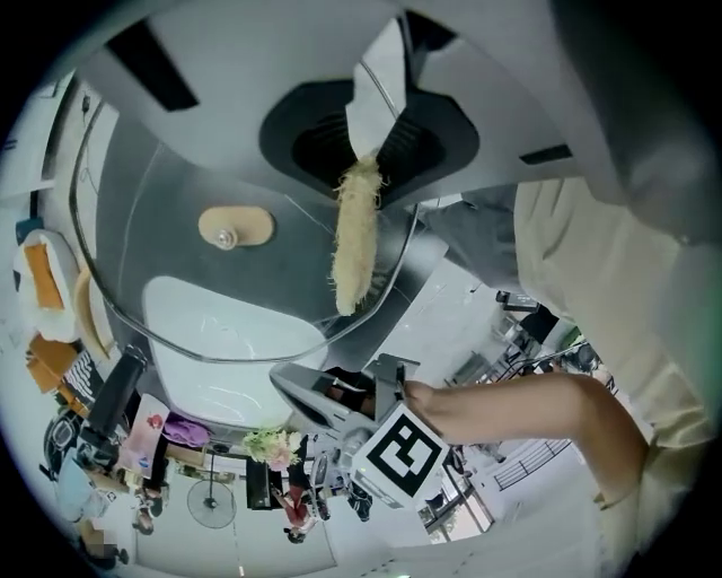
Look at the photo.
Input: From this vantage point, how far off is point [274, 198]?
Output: 5.7 inches.
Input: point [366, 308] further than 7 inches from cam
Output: Yes.
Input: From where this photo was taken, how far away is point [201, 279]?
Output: 6.0 inches.
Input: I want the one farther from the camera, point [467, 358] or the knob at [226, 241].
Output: Point [467, 358].
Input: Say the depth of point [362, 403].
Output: 6.1 inches.
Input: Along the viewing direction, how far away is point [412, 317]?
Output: 57.5 inches.
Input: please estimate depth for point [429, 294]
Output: 54.6 inches.
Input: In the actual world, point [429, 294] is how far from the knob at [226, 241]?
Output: 57.2 inches.
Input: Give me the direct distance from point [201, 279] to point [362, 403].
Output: 8.9 inches.
